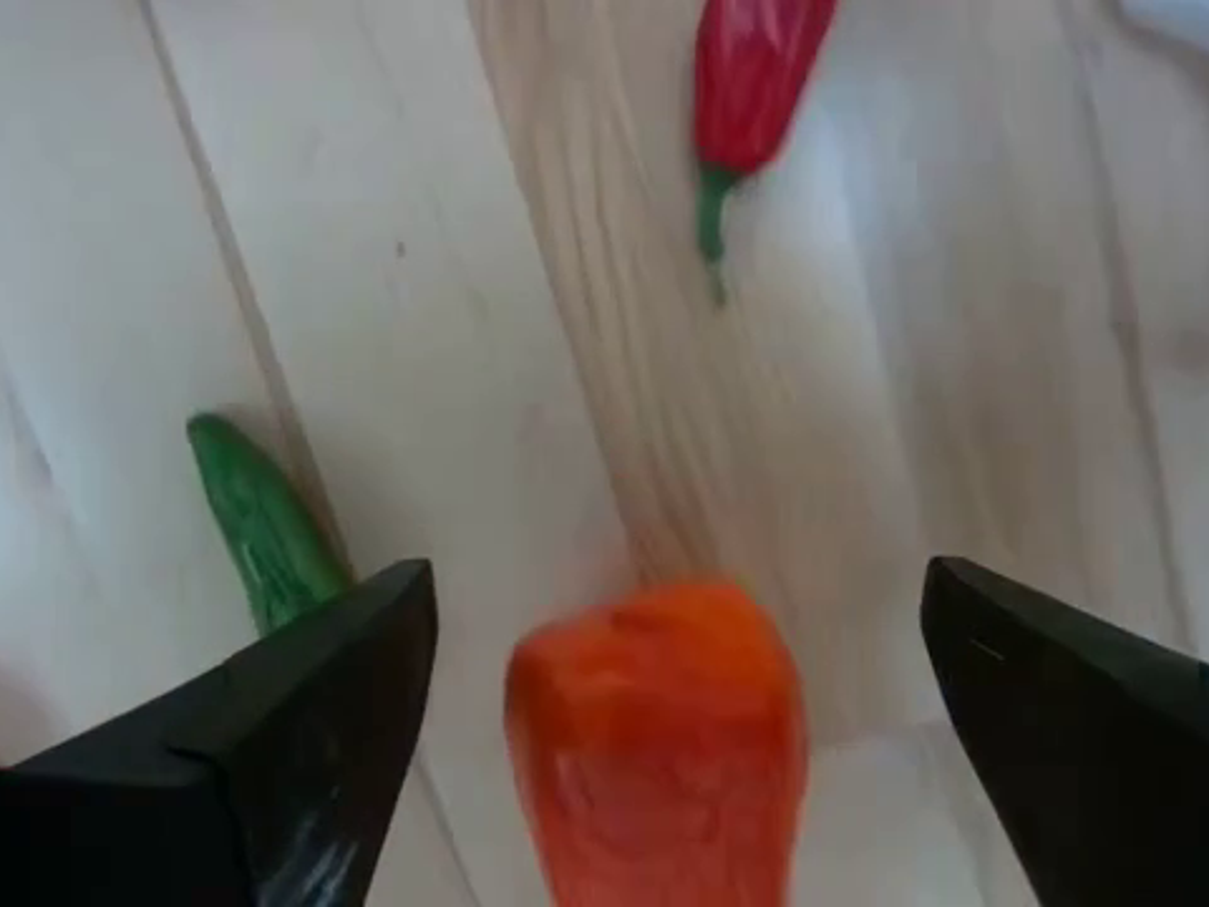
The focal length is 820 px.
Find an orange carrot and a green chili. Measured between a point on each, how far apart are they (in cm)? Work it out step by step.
Orange carrot: at (653, 731), depth ~ 10.4 cm
Green chili: at (268, 547), depth ~ 12.4 cm
Difference across the image ~ 6.1 cm
Depth difference = 12.4 - 10.4 = 2.0 cm
Total distance = sqrt(difference across the image**2 + depth difference**2) = sqrt(6.1**2 + 2.0**2) = 6.4 cm
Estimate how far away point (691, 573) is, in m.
0.128
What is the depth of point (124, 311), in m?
0.127
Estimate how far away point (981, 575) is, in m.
0.098
